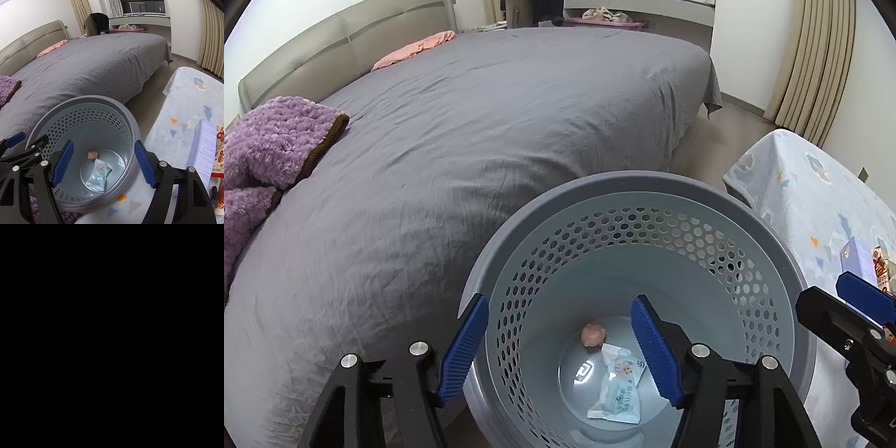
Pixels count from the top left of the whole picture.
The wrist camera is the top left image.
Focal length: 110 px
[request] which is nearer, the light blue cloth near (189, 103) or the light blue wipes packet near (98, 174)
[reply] the light blue cloth
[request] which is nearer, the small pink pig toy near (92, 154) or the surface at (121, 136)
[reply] the surface at (121, 136)
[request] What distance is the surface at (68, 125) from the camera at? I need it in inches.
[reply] 12.1 inches
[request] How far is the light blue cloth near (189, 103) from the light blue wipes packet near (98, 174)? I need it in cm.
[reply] 36.7 centimetres
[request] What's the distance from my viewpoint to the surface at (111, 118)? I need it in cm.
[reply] 26.9 centimetres
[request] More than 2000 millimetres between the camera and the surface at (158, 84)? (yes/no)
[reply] no
